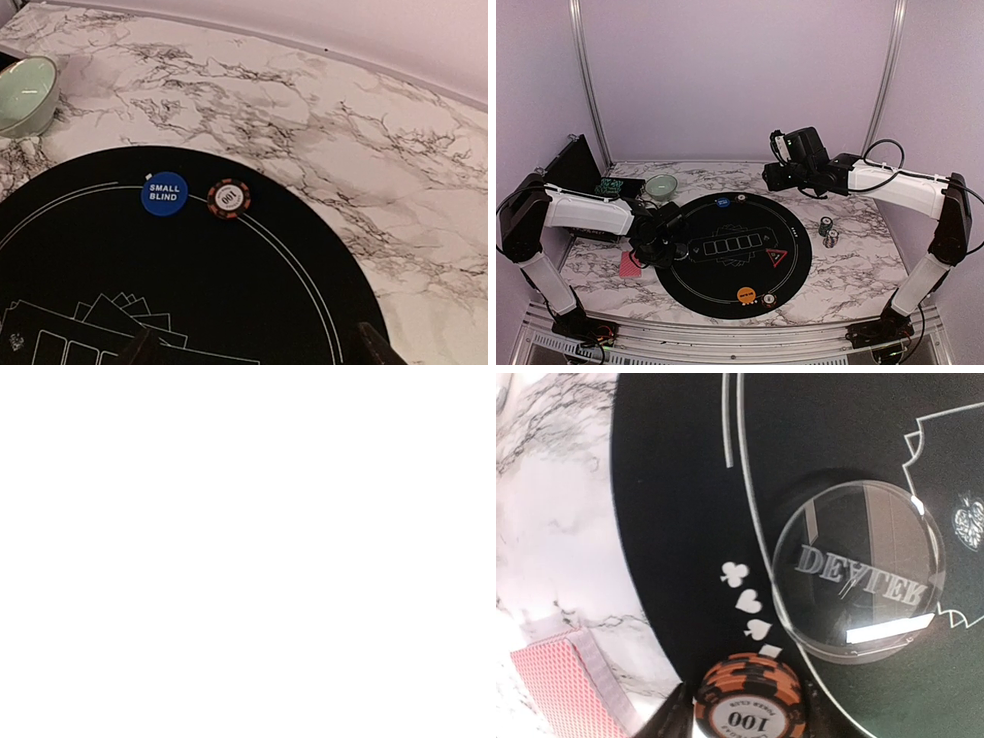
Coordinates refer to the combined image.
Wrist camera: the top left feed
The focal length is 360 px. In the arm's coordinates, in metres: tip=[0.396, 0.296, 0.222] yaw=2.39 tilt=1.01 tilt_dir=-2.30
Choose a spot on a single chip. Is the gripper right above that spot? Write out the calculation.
Single chip: pixel (229, 198)
Spot straight below the gripper: (260, 357)
Gap right in the image ≈ -0.027 m
Gap up in the image ≈ 0.145 m
Image right, in the arm's axes = (cos(yaw), sin(yaw)) = (cos(2.39), sin(2.39)) = (-0.731, 0.683)
Image up, in the arm's axes = (-sin(yaw), cos(yaw)) = (-0.683, -0.731)
Move = gap right * image right + gap up * image up = -0.027 * (-0.731, 0.683) + 0.145 * (-0.683, -0.731) = (-0.079, -0.124) m
New position = tip + move = (0.396, 0.296) + (-0.079, -0.124) = (0.317, 0.172) m
Length of the move = sqrt((-0.079)^2 + (-0.124)^2) = 0.147 m
Lined up (within 0.02 m)? 0.147 >= 0.02, so no
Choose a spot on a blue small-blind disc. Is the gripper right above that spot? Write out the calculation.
Blue small-blind disc: pixel (164, 194)
Spot straight below the gripper: (260, 357)
Gap right in the image ≈ -0.094 m
Gap up in the image ≈ 0.155 m
Image right, in the arm's axes = (cos(yaw), sin(yaw)) = (cos(2.39), sin(2.39)) = (-0.731, 0.683)
Image up, in the arm's axes = (-sin(yaw), cos(yaw)) = (-0.683, -0.731)
Move = gap right * image right + gap up * image up = -0.094 * (-0.731, 0.683) + 0.155 * (-0.683, -0.731) = (-0.037, -0.178) m
New position = tip + move = (0.396, 0.296) + (-0.037, -0.178) = (0.359, 0.118) m
Length of the move = sqrt((-0.037)^2 + (-0.178)^2) = 0.182 m
Lined up (within 0.02 m)? 0.182 >= 0.02, so no
